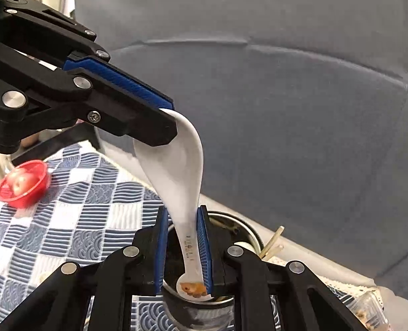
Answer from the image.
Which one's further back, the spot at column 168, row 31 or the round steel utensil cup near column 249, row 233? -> the spot at column 168, row 31
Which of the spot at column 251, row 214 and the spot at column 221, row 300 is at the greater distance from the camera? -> the spot at column 251, row 214
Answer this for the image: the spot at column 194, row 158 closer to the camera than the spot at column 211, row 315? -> yes
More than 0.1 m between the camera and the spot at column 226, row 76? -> yes
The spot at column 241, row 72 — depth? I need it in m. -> 0.254 m
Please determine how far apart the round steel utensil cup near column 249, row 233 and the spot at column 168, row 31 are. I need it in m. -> 0.324 m
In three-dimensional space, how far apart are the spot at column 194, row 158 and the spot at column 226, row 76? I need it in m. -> 0.197 m
